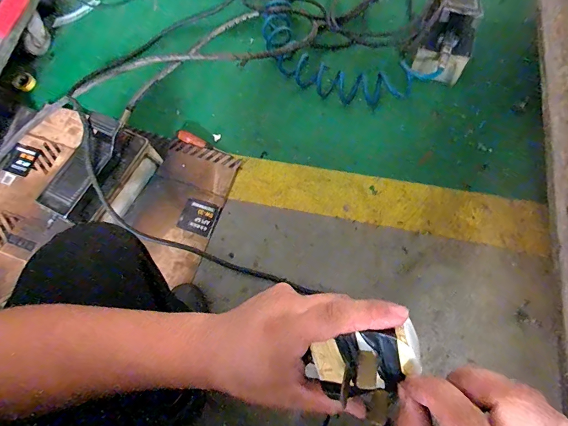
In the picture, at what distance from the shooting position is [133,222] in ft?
2.825

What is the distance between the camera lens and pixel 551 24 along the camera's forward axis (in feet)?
1.793

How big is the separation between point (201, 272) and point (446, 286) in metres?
0.591

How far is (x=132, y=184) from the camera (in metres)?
0.846

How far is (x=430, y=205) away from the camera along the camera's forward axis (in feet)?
2.885

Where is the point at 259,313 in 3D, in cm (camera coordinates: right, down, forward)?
(-1.8, 7.3, 25.1)

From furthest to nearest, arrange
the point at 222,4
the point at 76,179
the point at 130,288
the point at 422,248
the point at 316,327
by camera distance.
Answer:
the point at 222,4 → the point at 422,248 → the point at 76,179 → the point at 130,288 → the point at 316,327

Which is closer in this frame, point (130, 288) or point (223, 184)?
point (130, 288)

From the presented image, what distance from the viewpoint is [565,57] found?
0.527 metres

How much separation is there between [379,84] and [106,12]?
90.8cm

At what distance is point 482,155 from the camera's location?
930 mm

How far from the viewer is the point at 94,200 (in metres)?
0.766

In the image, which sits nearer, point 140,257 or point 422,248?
point 140,257

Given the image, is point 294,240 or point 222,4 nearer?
point 294,240

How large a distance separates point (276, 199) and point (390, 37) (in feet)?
1.884

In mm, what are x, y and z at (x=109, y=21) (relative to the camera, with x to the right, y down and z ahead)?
(-559, -614, 1105)

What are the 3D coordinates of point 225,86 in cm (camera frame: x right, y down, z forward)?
(-17.3, -37.3, 101.4)

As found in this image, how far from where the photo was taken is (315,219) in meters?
0.883

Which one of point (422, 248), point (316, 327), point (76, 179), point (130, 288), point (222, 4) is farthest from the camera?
point (222, 4)

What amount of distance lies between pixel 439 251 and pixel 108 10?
4.081ft

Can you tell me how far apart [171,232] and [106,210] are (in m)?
0.154

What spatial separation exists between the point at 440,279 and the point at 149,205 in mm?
747

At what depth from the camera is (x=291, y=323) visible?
22.6cm
